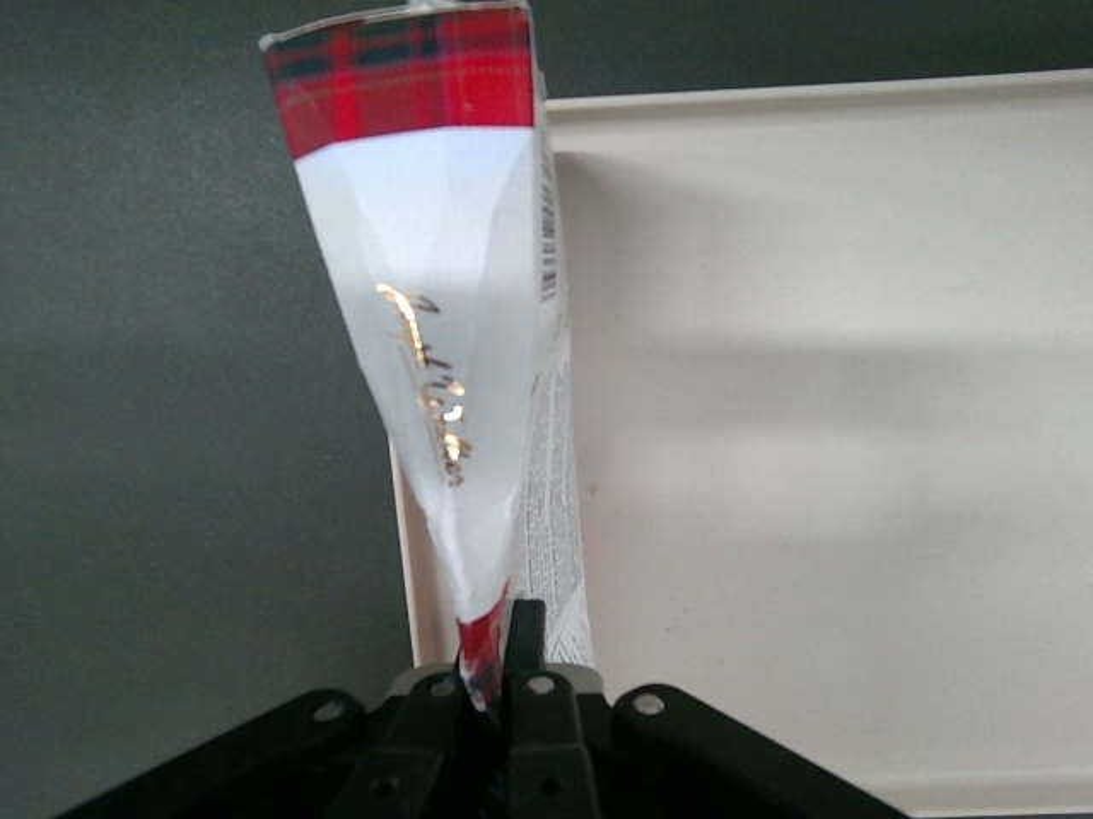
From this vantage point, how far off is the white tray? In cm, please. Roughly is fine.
23
